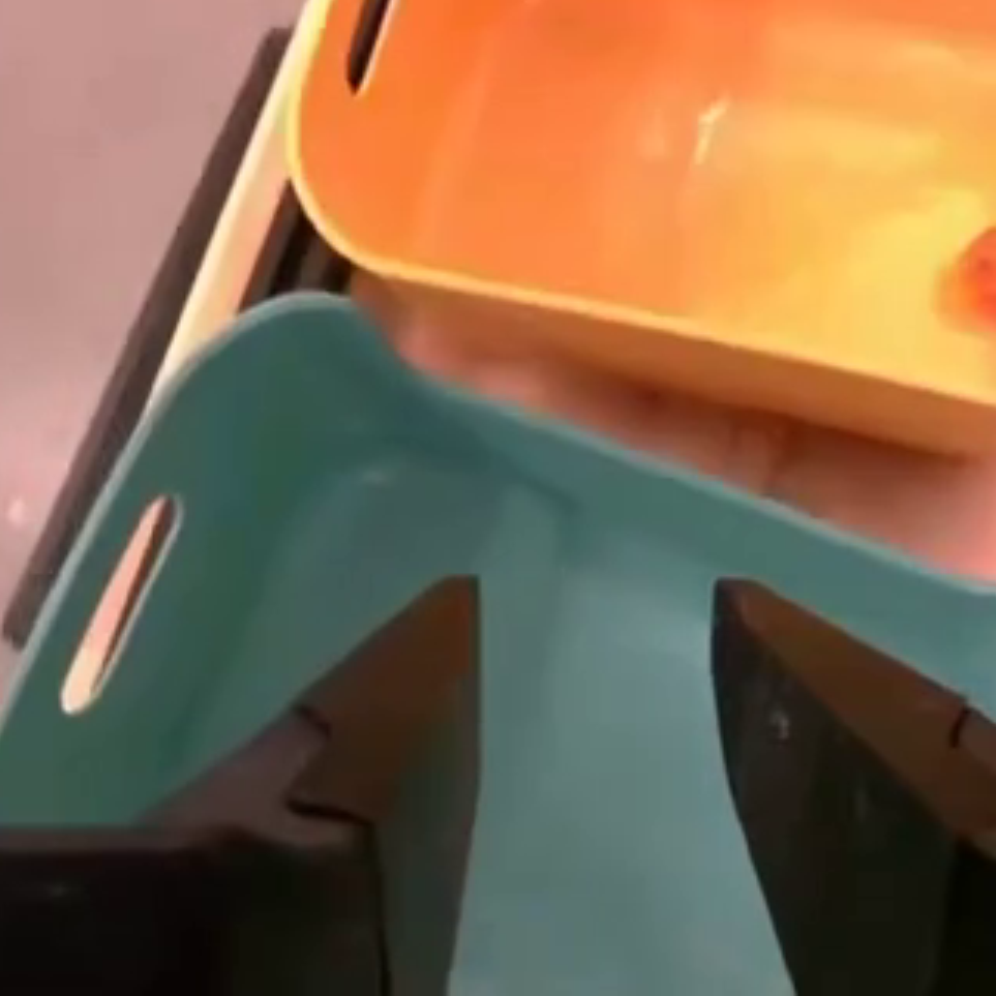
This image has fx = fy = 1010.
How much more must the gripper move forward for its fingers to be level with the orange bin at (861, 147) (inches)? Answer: That'd be 7.7 inches.
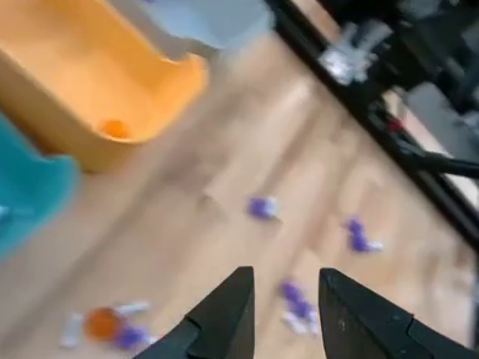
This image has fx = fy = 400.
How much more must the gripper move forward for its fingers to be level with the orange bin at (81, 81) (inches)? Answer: That'd be 11.7 inches.
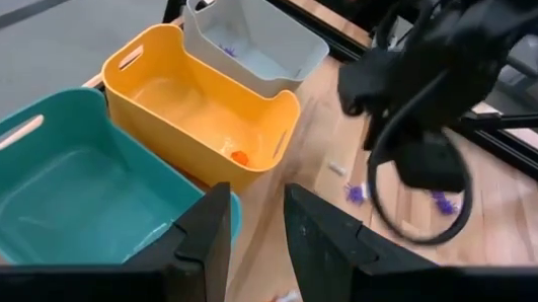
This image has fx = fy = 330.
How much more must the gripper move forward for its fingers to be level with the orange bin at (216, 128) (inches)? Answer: That'd be 12.3 inches.
